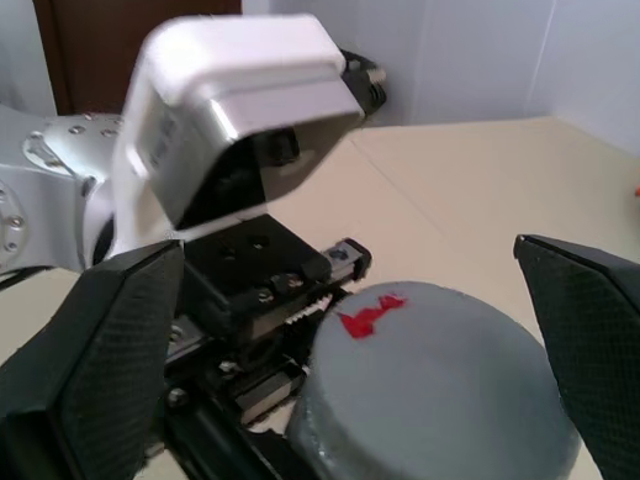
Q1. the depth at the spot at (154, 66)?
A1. It's roughly 9.1 cm from the lens.

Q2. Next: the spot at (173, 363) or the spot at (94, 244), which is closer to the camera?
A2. I'd say the spot at (173, 363).

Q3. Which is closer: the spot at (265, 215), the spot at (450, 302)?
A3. The spot at (450, 302) is closer to the camera.

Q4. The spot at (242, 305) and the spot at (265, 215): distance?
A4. Estimated: 4.2 cm.

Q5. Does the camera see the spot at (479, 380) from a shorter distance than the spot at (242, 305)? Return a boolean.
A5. True

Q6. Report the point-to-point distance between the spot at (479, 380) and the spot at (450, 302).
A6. About 2.2 cm apart.

